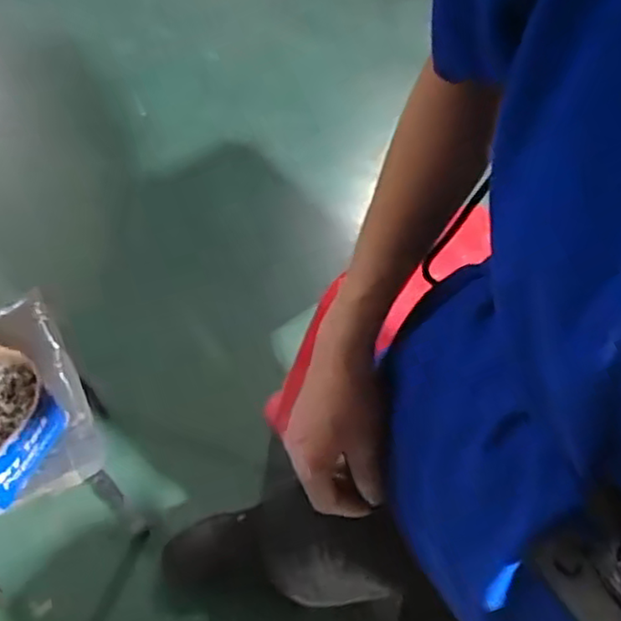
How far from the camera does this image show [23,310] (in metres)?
0.93

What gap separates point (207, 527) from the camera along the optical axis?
116.7cm

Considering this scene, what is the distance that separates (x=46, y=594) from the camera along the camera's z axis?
3.799ft

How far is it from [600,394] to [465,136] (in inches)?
8.90

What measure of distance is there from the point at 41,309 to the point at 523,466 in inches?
30.40

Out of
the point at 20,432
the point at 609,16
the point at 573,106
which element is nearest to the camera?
the point at 609,16

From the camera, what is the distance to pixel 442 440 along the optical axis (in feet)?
1.25

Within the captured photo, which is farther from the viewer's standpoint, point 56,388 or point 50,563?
point 50,563

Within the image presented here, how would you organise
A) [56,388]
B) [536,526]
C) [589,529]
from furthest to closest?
[56,388], [536,526], [589,529]

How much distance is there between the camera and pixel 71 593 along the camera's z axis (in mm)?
1178

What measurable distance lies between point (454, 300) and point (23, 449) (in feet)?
1.80

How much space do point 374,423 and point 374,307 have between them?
88 mm

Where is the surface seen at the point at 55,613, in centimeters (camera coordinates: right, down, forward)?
(-41.9, 49.5, 116.3)

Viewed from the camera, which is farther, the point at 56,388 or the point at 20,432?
the point at 56,388

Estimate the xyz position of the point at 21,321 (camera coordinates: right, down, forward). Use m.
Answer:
(-0.392, 0.013, 0.917)

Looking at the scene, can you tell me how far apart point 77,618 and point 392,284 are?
1.00 m

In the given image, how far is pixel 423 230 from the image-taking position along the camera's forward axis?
0.44 m

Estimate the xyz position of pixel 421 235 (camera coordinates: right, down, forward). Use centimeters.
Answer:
(7.4, -5.1, 44.4)

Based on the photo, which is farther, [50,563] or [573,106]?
[50,563]

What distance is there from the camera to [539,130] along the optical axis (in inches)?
9.18

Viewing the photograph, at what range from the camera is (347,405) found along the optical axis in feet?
1.50

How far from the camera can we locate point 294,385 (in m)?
1.17

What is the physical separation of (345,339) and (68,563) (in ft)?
3.08
